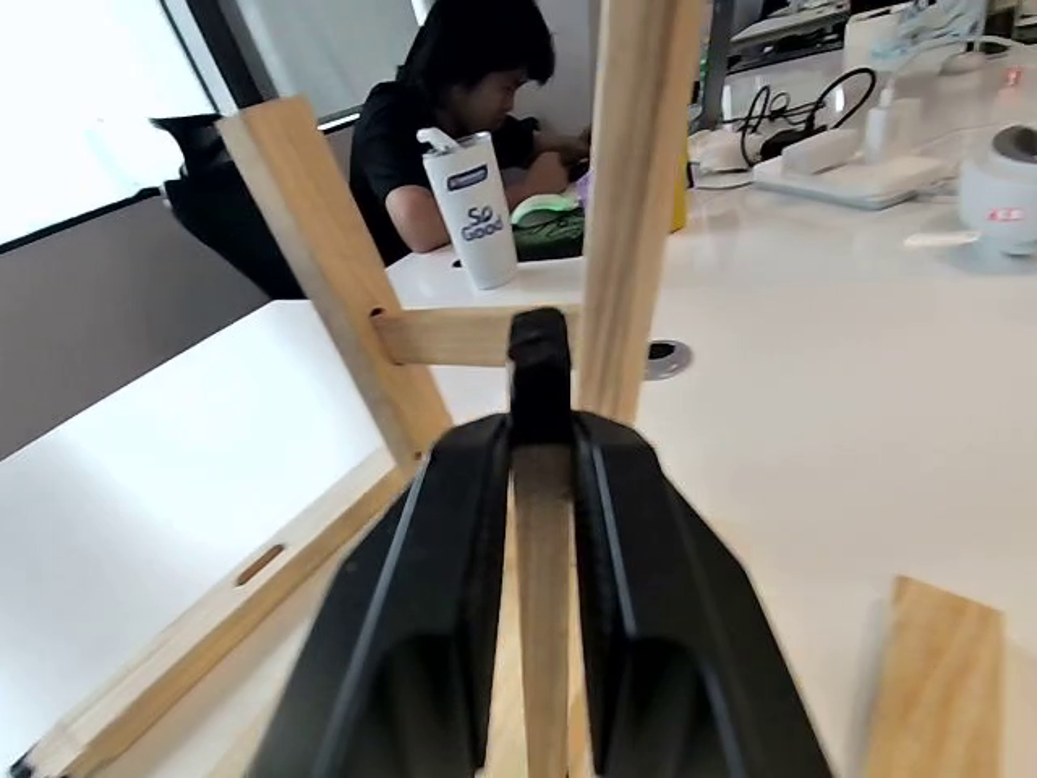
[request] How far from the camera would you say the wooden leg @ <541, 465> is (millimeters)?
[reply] 100 millimeters
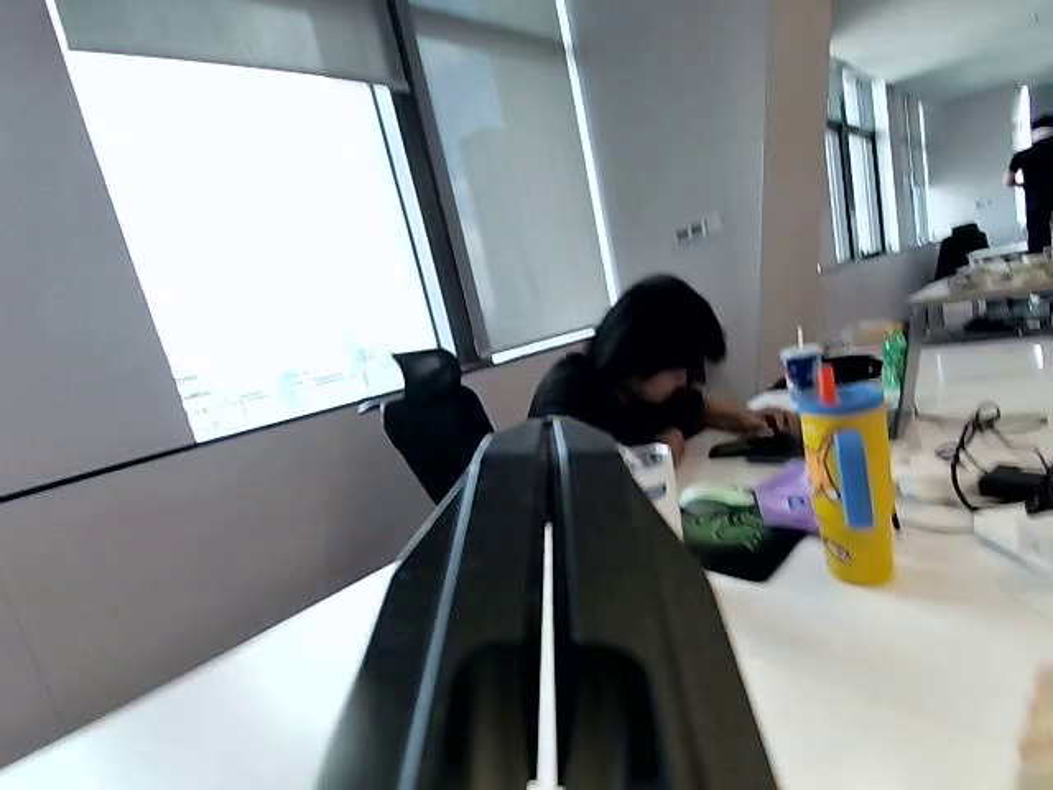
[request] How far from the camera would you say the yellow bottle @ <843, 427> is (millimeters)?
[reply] 519 millimeters
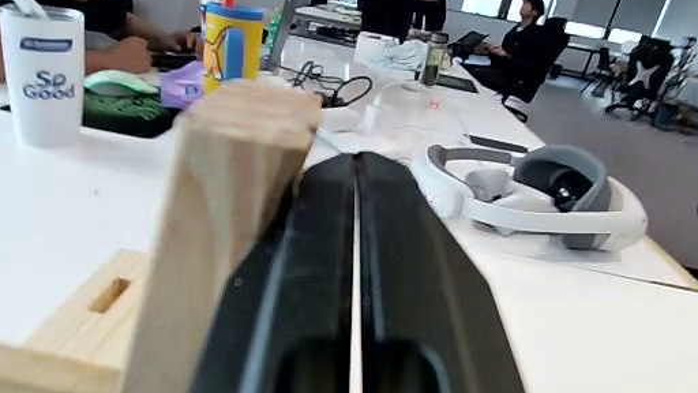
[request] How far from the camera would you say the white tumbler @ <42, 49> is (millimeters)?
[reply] 492 millimeters
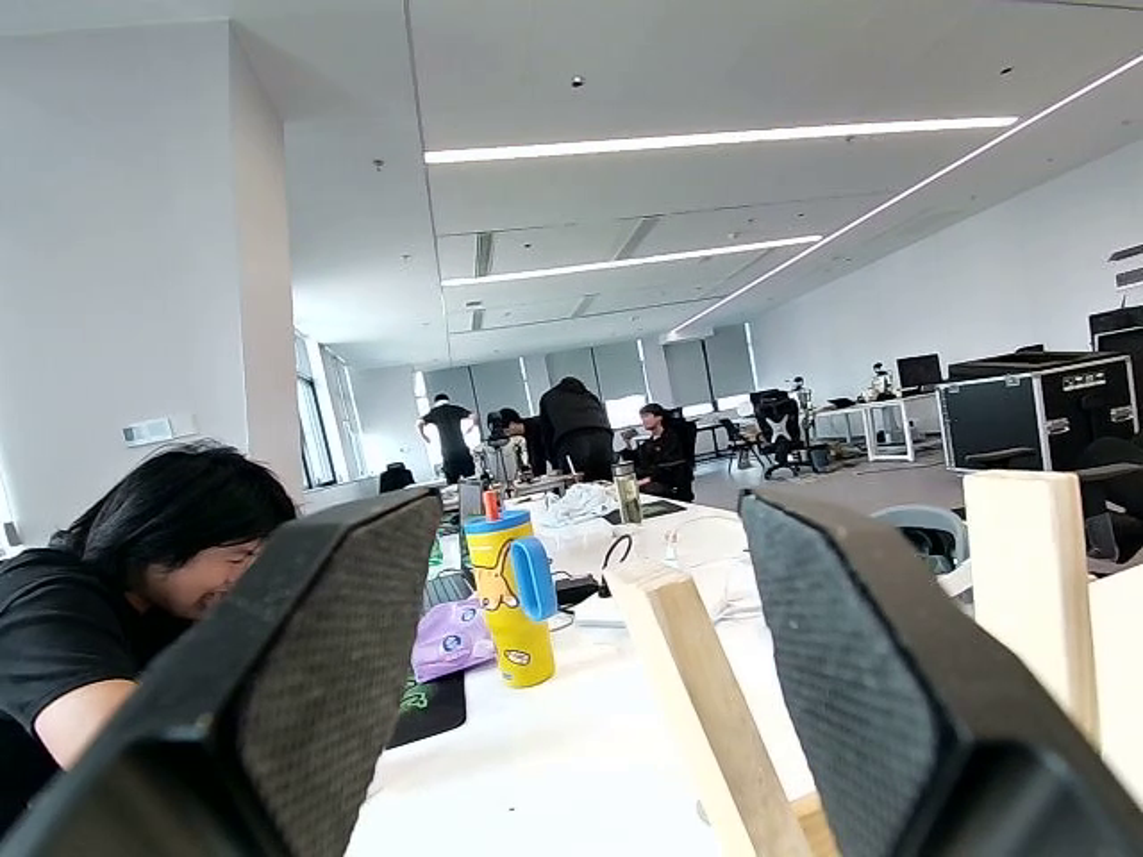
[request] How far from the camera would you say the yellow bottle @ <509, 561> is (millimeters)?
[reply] 635 millimeters
